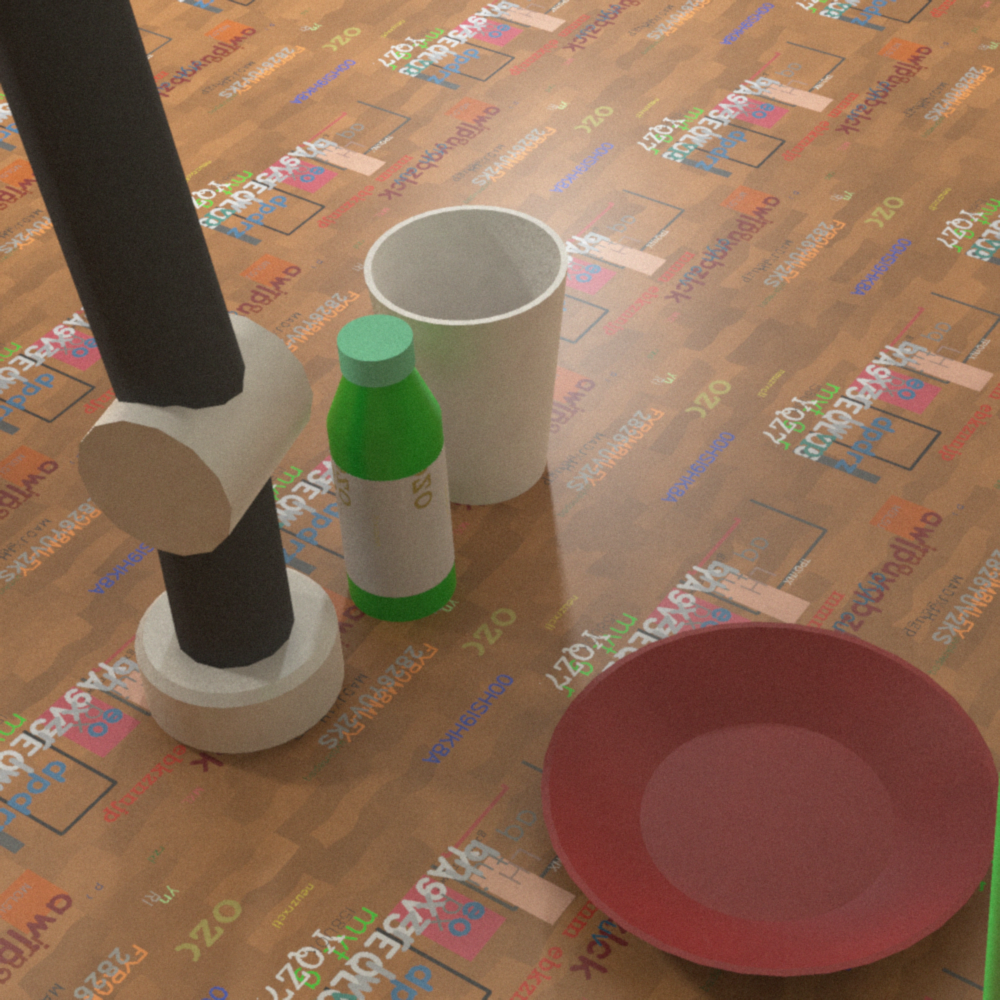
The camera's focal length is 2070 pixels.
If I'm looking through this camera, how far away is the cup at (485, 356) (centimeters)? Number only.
86.8
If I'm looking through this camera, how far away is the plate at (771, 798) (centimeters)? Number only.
79.8
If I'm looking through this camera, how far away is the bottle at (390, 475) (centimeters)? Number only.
82.9
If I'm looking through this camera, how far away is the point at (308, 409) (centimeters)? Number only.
78.6
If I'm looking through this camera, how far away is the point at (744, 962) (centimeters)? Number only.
72.2
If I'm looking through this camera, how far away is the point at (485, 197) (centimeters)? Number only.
112.3
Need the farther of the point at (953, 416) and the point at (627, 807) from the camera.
point at (953, 416)
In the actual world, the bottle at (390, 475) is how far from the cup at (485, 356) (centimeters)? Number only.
7.4
